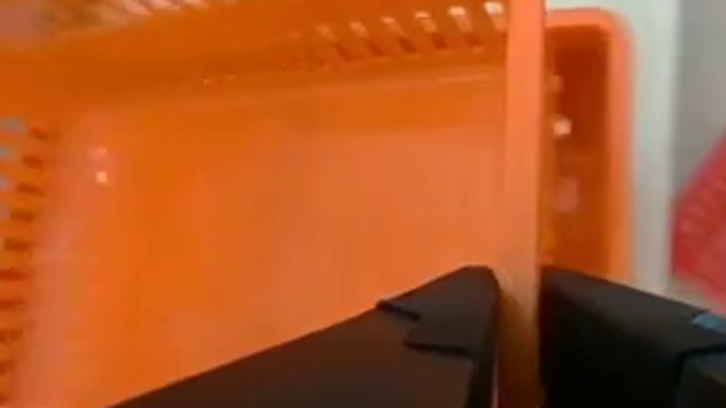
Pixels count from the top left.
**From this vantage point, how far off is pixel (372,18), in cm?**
17.5 cm

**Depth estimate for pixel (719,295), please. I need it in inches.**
13.0 in

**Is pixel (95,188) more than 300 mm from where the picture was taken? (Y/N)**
N

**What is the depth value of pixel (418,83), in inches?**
7.3 in

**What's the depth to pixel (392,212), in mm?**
180 mm

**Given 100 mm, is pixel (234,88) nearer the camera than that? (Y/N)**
N

